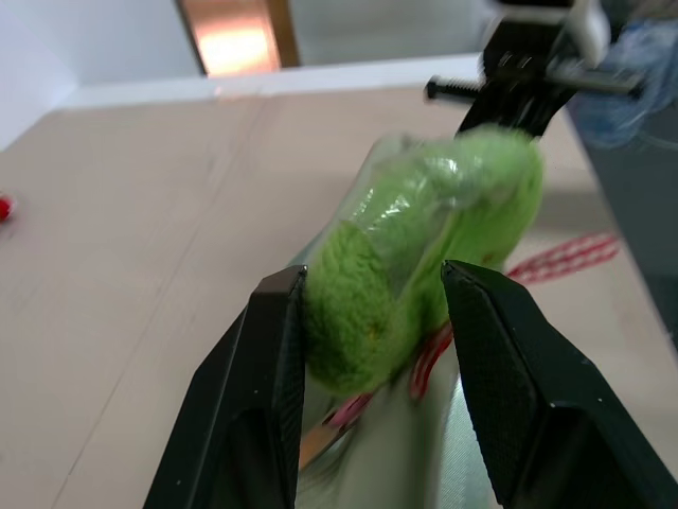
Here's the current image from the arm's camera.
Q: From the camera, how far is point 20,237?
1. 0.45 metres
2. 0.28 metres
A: 1. 0.45 metres
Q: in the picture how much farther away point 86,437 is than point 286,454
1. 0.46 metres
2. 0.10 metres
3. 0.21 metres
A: 3. 0.21 metres
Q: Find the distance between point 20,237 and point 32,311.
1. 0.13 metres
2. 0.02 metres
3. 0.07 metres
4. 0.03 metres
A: 1. 0.13 metres
